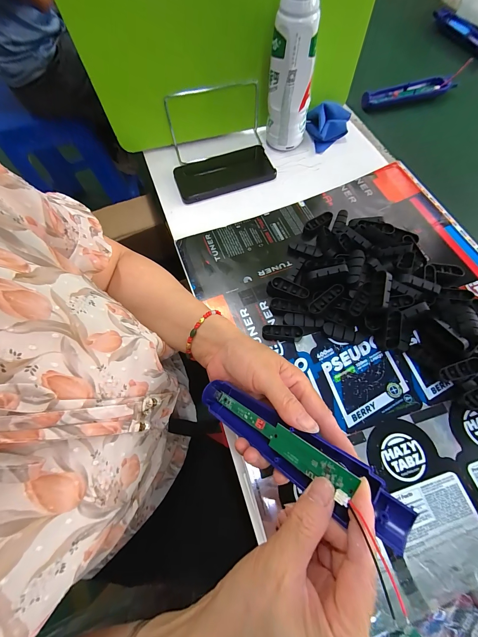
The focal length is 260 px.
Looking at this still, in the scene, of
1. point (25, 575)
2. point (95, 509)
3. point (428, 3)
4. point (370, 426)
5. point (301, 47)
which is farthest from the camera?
point (428, 3)

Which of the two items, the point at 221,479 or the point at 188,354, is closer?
the point at 188,354

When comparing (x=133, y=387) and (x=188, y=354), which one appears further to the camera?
(x=188, y=354)

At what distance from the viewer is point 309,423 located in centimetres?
19.9

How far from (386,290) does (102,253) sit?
0.31m

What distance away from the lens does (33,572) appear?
14.3 cm

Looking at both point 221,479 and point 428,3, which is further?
point 428,3

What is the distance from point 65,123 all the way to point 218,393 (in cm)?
114.3

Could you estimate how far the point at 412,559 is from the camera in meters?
0.23

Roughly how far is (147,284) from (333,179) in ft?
1.09

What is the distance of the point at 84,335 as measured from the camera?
0.623ft

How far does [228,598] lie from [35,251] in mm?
263

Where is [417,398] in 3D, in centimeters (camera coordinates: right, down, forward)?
(19.7, 8.8, 28.7)

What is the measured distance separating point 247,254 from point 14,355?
0.923ft

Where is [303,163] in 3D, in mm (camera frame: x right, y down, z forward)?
(109, -263, 439)

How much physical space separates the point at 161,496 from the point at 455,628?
307 mm

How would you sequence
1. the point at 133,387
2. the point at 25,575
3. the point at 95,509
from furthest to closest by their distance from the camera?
the point at 133,387 → the point at 95,509 → the point at 25,575

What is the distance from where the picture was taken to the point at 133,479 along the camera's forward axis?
8.23 inches

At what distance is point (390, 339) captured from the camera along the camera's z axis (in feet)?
0.96

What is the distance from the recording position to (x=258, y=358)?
22.4 cm

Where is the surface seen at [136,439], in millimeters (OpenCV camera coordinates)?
(-87, 102, 220)

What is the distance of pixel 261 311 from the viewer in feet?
1.09

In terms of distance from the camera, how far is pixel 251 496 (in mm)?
249
